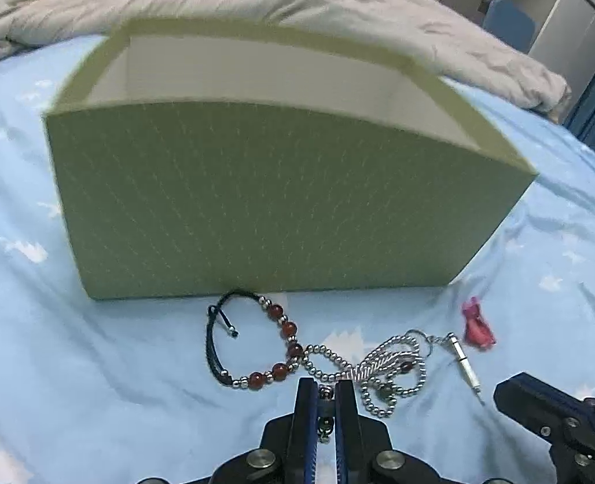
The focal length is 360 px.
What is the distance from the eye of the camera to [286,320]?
18.3 centimetres

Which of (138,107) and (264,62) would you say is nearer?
(138,107)

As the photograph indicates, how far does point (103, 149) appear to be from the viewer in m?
0.116

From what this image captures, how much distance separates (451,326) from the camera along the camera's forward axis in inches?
8.11

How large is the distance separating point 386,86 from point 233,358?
268mm

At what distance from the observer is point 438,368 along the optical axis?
18.3 cm

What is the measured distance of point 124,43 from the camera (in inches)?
8.74

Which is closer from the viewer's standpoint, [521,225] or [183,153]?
[183,153]

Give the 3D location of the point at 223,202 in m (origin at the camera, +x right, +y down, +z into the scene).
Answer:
(-0.032, -0.017, 0.150)

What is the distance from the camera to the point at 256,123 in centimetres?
12.9

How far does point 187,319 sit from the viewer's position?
176 mm

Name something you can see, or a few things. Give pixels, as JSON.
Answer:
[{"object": "silver bead chain", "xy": [385, 365]}]

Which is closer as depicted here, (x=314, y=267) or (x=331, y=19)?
(x=314, y=267)

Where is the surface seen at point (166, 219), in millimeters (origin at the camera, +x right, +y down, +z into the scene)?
(-56, -11, 147)

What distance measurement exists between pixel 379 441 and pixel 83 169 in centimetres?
13.7

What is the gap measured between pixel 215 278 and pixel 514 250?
0.896 feet

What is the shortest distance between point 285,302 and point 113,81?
0.197 metres

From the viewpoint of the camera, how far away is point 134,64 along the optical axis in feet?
0.782
